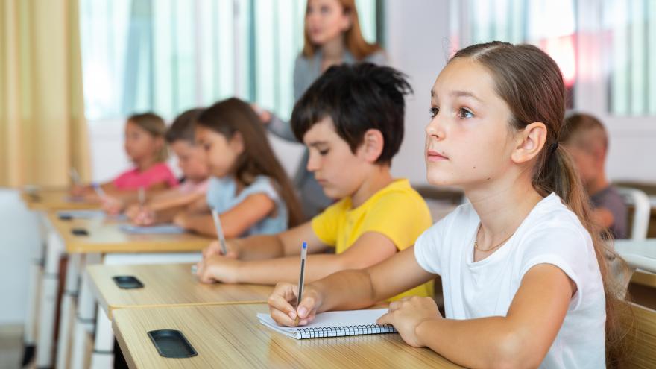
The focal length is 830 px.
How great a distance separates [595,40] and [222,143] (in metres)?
2.84

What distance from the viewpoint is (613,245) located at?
54.2 inches

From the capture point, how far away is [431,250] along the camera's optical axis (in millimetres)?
1368

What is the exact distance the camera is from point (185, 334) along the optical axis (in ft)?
3.87

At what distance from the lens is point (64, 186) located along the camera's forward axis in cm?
431

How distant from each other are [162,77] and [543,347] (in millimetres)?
3861

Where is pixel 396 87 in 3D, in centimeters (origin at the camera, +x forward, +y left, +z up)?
(199, -17, 23)

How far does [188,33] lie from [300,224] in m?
2.28

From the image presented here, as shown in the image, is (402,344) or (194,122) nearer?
(402,344)

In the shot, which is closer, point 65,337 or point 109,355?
point 109,355

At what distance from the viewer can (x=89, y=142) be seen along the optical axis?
443 cm

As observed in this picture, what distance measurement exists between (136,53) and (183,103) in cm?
36

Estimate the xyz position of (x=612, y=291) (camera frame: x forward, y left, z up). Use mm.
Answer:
(1241, -426, -160)

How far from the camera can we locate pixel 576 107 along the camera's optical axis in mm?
4832

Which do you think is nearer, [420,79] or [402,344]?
[402,344]

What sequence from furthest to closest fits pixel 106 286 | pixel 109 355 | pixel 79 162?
pixel 79 162 → pixel 109 355 → pixel 106 286

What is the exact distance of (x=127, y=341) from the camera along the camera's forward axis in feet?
3.71

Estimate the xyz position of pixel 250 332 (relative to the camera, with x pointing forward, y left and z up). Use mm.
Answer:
(1196, 112, -213)

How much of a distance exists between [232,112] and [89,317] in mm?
819

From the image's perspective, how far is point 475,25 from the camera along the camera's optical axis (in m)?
4.90

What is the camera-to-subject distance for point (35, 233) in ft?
14.5

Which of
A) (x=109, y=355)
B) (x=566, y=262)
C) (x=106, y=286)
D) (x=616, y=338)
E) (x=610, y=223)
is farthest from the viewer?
(x=610, y=223)

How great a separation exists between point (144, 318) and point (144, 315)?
0.02m
